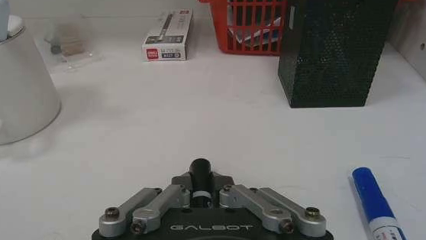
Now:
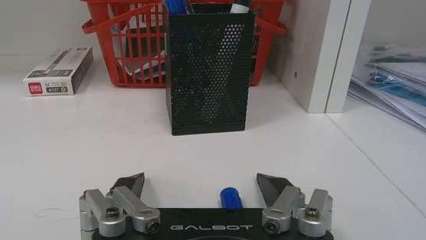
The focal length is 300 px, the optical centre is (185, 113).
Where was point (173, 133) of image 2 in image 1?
[291, 106]
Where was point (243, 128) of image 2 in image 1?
[363, 104]
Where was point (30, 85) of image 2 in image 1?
[147, 51]
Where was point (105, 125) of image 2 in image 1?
[223, 94]
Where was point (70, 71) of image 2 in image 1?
[182, 37]
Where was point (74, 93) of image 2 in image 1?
[186, 59]
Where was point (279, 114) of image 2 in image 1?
[399, 89]
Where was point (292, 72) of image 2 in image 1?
[418, 43]
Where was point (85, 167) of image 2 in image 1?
[214, 133]
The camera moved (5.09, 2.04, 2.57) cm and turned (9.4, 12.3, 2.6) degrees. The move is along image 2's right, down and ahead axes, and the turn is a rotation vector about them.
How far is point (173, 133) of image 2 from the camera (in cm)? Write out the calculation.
In image 1: (291, 106)
Lens distortion: small
Without the rotation = (291, 106) rotated by (-9.4, -12.3, -2.6) degrees = (224, 152)
Parallax in x = 224 - 173 = 51 px
Pixels from centre = 224 - 185 = 39 px
Depth = (focal length * move right - pixels from centre * move ahead) / parallax = (300 * 5.09 - 39 * 2.57) / 51 = (1527 - 100.23) / 51 = 1426.77 / 51 = 28.0 cm
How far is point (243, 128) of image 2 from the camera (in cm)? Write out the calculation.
In image 1: (363, 104)
Lens distortion: small
Without the rotation = (363, 104) rotated by (-9.4, -12.3, -2.6) degrees = (286, 146)
Parallax in x = 286 - 243 = 43 px
Pixels from centre = 286 - 185 = 101 px
Depth = (focal length * move right - pixels from centre * move ahead) / parallax = (300 * 5.09 - 101 * 2.57) / 43 = (1527 - 259.57) / 43 = 1267.43 / 43 = 29.5 cm
